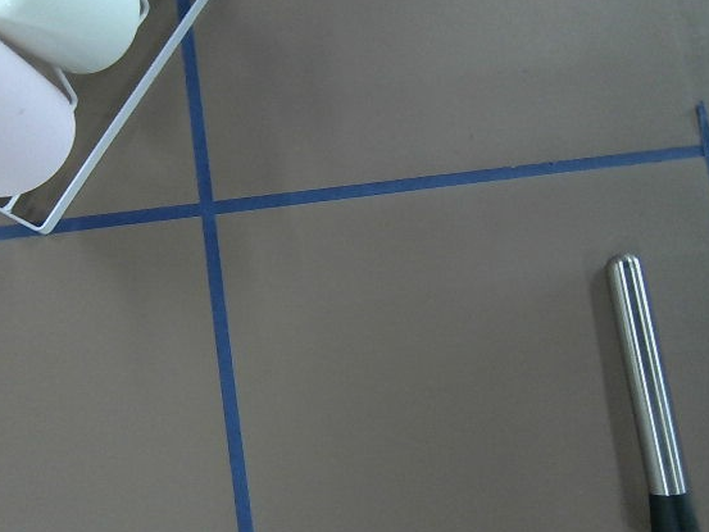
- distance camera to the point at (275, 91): 45 centimeters
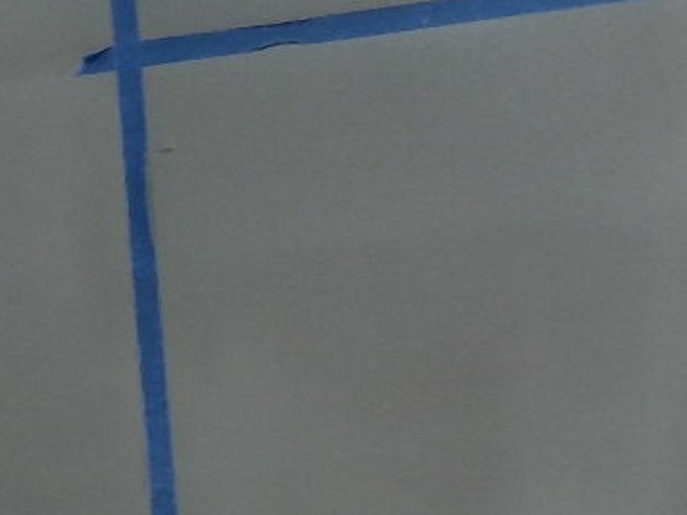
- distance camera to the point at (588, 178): 30 centimeters
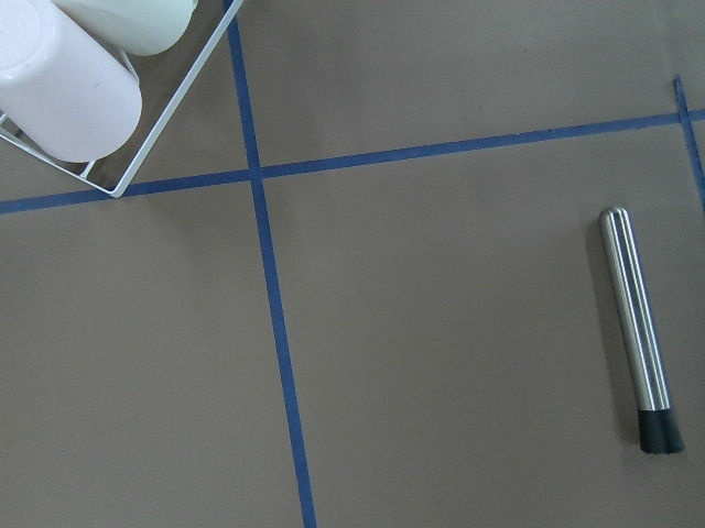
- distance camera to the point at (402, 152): 44 centimeters
